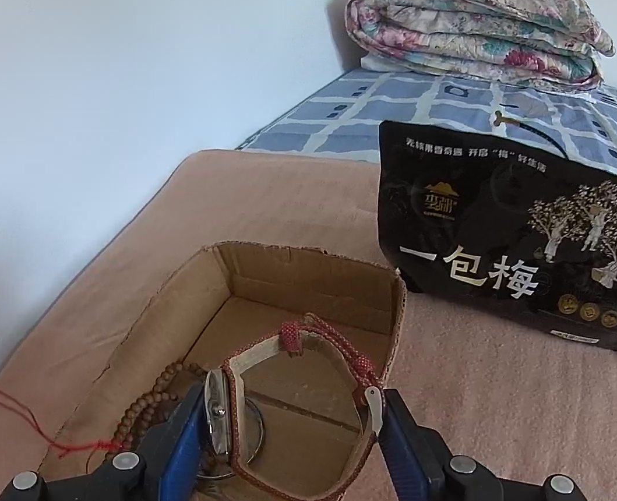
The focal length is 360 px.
Input: the depth at the spot at pixel (x=154, y=48) (mm)?
Output: 446 millimetres
Input: what is distance between the spot at pixel (x=55, y=144) and the spot at pixel (x=300, y=485)
Report lengths in mm.
Output: 452 millimetres
Input: Depth estimate for the spot at pixel (x=344, y=345), please. Report lengths in mm.
Output: 115 millimetres
Input: In the actual world, the spot at pixel (x=344, y=345) is how far from the spot at pixel (x=284, y=431) (mm)?
Output: 136 millimetres
Input: What's the distance from my viewpoint to the spot at pixel (x=80, y=434) (mm)?
Output: 183 millimetres
Input: How far away does the spot at pixel (x=262, y=257) sit from the point where this was shot (mm)?
Output: 280 millimetres
Input: Distance from camera: which is greater, the spot at pixel (x=55, y=144) or the spot at pixel (x=284, y=431)?
Output: The spot at pixel (x=55, y=144)
